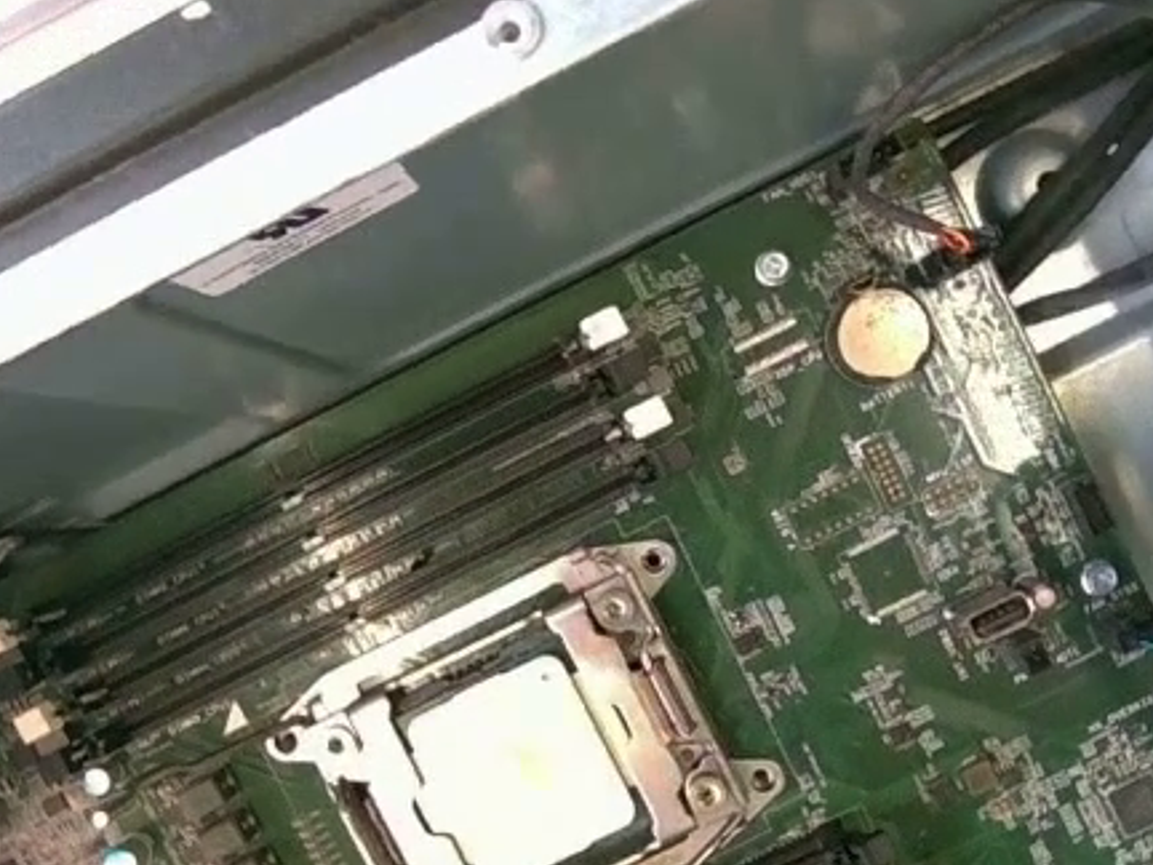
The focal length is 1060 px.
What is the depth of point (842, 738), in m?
0.24
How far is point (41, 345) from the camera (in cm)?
9.0
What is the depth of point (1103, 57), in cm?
24.3
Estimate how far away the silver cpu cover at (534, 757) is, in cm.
23.8
